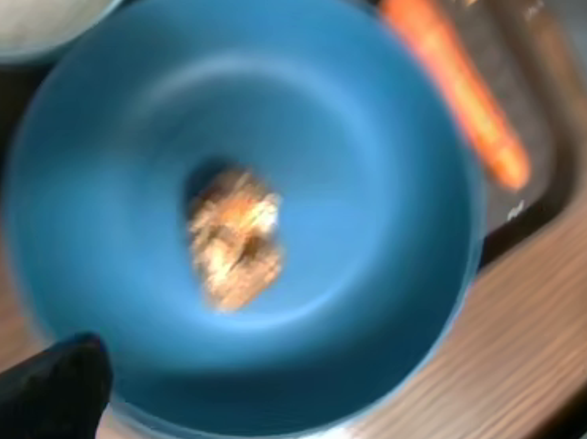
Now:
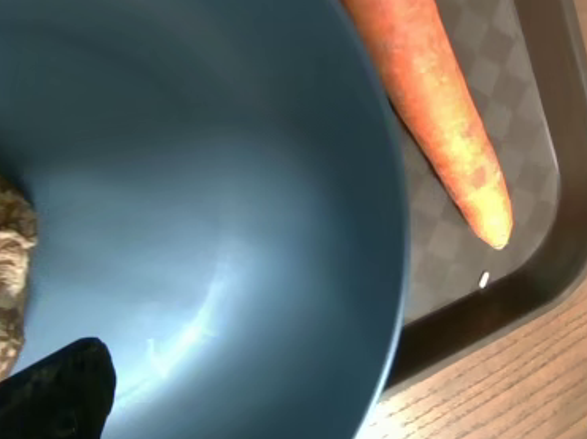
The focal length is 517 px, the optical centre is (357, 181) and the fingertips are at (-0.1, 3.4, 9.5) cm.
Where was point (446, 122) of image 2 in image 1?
[475, 115]
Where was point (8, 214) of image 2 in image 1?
[263, 193]
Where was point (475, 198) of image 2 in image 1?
[500, 157]
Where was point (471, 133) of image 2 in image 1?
[491, 118]
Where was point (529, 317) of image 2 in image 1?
[547, 228]
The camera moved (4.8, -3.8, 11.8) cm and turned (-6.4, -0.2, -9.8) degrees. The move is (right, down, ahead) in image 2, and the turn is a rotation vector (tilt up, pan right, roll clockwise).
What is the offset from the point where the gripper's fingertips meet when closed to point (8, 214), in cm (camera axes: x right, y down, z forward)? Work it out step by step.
Match in image 1: (263, 193)
Lens distortion: small
Corrected for the turn = (263, 193) rotated by (6.4, 0.2, 9.8) degrees = (269, 119)
Shift in x = 269 − 8 = 261 px
Pixels from centre = 269 − 357 = -88 px
Depth = (focal length × move right − pixels from centre × move ahead) / shift = (517 × 4.8 − (-88) × 11.8) / 261 = (2481.6 − (-1038.4)) / 261 = 3520 / 261 = 13.5 cm
Right of the camera = (x − centre x) × depth / focal length = (8 − 357) × 13.5 / 517 = -9.1 cm
Down from the camera = (y − centre y) × depth / focal length = (214 − 181) × 13.5 / 517 = 0.9 cm
From the fingertips = (right, down, depth) − fingertips = (-9.1, 0.9, 13.5) − (-0.1, 3.4, 9.5) = (-9.0, -2.5, 4.0) cm
Would closing now pinch that exact spot? no
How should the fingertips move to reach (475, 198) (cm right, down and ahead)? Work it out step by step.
Match in image 1: (500, 157)
Lens distortion: small
Corrected for the turn = (500, 157) rotated by (6.4, 0.2, 9.8) degrees = (510, 124)
Shift in y = 124 − 198 = -74 px
Pixels from centre = 124 − 181 = -57 px
Depth = (focal length × move down − pixels from centre × move ahead) / shift = (517 × (-3.8) − (-57) × 11.8) / (-74) = (-1964.6 − (-672.6)) / (-74) = -1292 / (-74) = 17.5 cm
Right of the camera = (x − centre x) × depth / focal length = (475 − 357) × 17.5 / 517 = 4.0 cm
Down from the camera = (y − centre y) × depth / focal length = (198 − 181) × 17.5 / 517 = 0.6 cm
From the fingertips = (right, down, depth) − fingertips = (4.0, 0.6, 17.5) − (-0.1, 3.4, 9.5) = (4.1, -2.8, 8.0) cm
Would closing now pinch that exact spot? no
